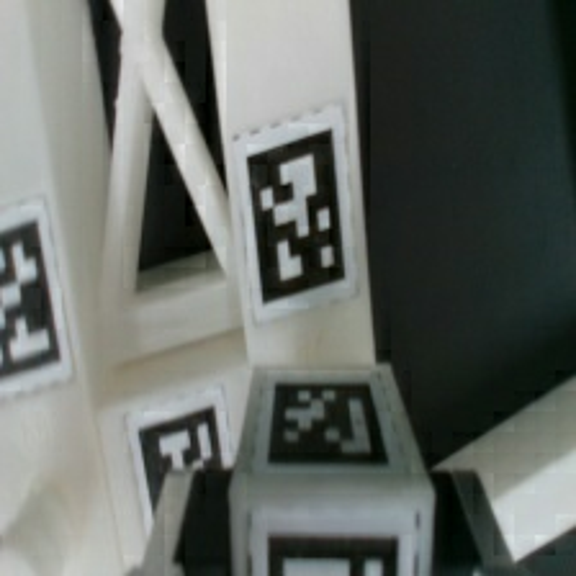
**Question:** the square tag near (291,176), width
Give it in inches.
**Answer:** 0.9 inches.

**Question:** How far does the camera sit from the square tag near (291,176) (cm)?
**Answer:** 8.8 centimeters.

